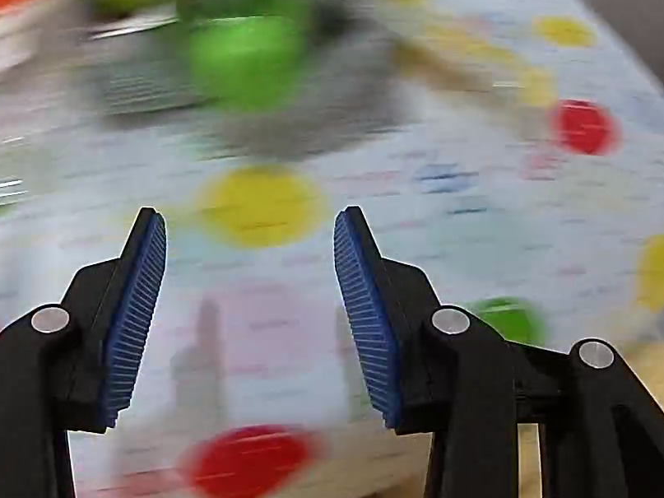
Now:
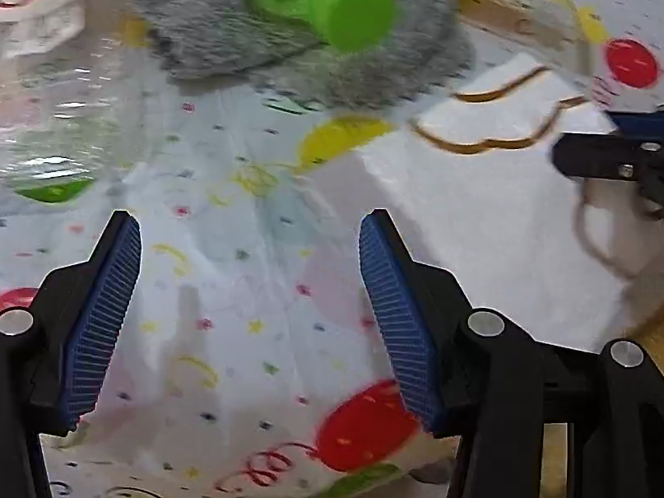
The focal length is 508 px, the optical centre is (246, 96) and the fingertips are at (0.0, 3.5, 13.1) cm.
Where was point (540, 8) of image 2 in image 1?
[484, 66]
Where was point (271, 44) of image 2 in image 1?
[199, 87]
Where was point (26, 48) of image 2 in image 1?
out of view
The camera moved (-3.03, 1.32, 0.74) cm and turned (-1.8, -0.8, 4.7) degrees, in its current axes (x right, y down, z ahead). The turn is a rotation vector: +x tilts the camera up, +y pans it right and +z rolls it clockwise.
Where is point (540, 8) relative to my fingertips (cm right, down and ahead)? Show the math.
In image 1: (484, 66)
Lens distortion: too large to triangulate
Depth by eye ~ 24.4 cm
Right of the camera ~ 16.2 cm
Down from the camera ~ -4.9 cm
Offset = (right, down, depth) - fingertips = (16.2, -4.9, 24.4) - (0.0, 3.5, 13.1) = (16.2, -8.4, 11.3) cm
Would closing now pinch that exact spot? no
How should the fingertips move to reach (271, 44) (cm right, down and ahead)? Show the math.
In image 1: (199, 87)
Lens distortion: small
With the camera's turn undone = (199, 87) rotated by (1.8, 0.8, -4.7) degrees = (205, 75)
Shift in x = 205 - 271 = -66 px
Pixels from centre = 205 - 246 = -41 px
Depth = (focal length * move right - pixels from centre * move ahead) / shift = (508 * (-3.03) - (-41) * 0.74) / (-66) = (-1539.24 - (-30.34)) / (-66) = -1508.9 / (-66) = 22.9 cm
Right of the camera = (x - centre x) * depth / focal length = (271 - 246) * 22.9 / 508 = 1.1 cm
Down from the camera = (y - centre y) * depth / focal length = (44 - 96) * 22.9 / 508 = -2.3 cm
Offset = (right, down, depth) - fingertips = (1.1, -2.3, 22.9) - (0.0, 3.5, 13.1) = (1.1, -5.8, 9.8) cm
Would closing now pinch that exact spot? no
